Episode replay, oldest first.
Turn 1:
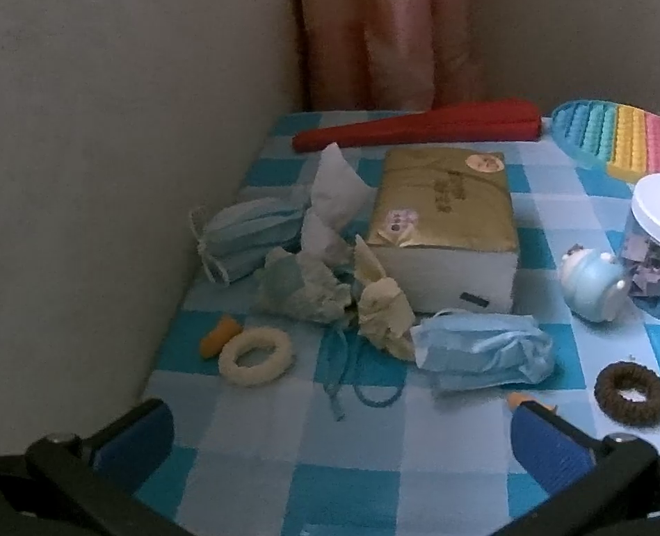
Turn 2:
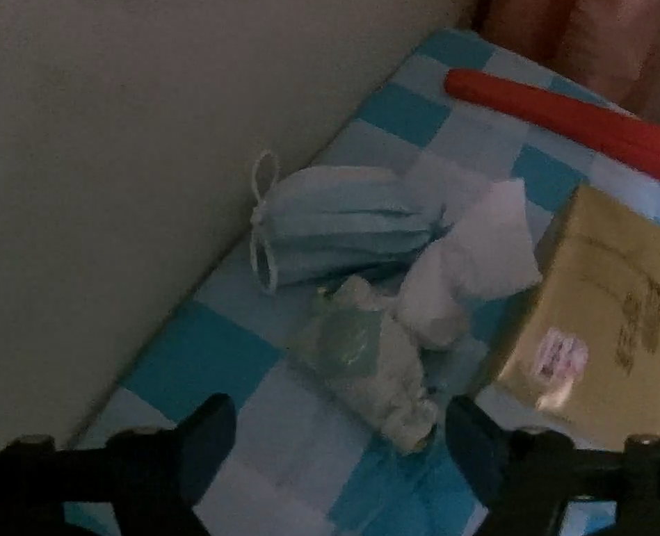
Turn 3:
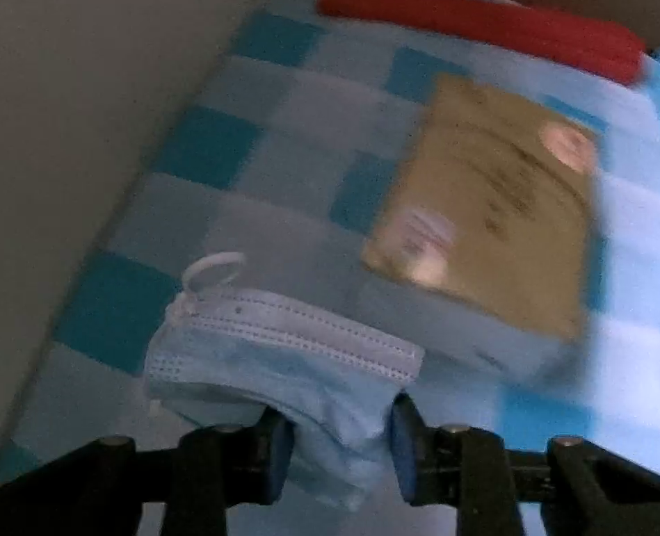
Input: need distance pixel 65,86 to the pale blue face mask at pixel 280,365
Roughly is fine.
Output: 6 inches
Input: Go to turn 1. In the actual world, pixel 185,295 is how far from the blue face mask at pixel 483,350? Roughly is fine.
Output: 9 inches
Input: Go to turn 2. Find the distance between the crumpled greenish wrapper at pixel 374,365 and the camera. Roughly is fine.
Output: 8 inches
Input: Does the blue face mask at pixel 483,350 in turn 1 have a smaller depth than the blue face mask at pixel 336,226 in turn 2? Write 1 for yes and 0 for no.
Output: 0
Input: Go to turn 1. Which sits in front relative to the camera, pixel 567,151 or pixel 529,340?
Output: Pixel 529,340
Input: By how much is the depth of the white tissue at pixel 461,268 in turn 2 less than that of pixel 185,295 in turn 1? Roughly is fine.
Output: 7 inches
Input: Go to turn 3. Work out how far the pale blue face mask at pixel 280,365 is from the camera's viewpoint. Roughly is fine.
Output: 5 inches
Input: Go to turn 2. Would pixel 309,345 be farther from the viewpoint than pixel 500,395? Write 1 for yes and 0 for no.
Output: 1
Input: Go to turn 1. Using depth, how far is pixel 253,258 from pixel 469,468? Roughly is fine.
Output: 9 inches
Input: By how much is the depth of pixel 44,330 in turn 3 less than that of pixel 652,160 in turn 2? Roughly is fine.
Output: 5 inches
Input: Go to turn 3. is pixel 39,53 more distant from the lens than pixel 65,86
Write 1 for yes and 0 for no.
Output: 0
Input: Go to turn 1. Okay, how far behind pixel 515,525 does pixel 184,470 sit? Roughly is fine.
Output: 8 inches
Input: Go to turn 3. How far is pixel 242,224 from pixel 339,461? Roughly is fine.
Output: 6 inches
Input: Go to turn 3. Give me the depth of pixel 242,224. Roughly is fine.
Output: 11 inches
